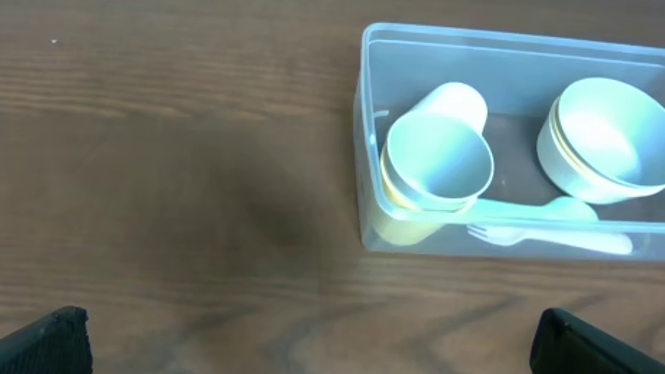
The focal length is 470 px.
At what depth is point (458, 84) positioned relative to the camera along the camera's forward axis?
43.0 cm

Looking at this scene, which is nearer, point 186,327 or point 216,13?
point 186,327

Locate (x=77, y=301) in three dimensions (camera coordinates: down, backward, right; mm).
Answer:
(88, -344, -194)

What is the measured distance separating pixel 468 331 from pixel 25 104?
445 millimetres

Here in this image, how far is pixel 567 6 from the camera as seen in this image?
61.1 cm

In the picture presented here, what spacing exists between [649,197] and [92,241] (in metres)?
0.511

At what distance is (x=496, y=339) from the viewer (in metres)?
0.386

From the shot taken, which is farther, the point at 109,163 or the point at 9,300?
the point at 109,163

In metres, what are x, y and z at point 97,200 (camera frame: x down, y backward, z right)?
(0.012, -0.385, -0.200)

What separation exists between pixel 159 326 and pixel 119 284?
0.047 metres

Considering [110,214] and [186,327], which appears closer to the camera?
[186,327]

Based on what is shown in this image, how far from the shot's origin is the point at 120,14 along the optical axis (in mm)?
487

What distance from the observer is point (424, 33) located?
0.404 metres

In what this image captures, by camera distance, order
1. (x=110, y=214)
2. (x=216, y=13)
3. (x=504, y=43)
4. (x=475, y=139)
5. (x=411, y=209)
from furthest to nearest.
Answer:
(x=216, y=13)
(x=504, y=43)
(x=110, y=214)
(x=475, y=139)
(x=411, y=209)

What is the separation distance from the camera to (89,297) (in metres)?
0.347

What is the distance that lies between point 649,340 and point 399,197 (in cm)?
26.5

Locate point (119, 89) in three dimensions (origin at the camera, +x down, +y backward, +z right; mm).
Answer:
(-96, -442, -209)

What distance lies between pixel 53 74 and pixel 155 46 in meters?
0.103

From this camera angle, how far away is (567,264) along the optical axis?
1.407ft

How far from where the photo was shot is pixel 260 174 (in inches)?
16.61

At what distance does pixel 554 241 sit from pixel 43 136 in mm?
449

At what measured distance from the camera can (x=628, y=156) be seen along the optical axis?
0.458 m

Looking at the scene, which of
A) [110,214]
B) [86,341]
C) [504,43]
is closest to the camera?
[86,341]
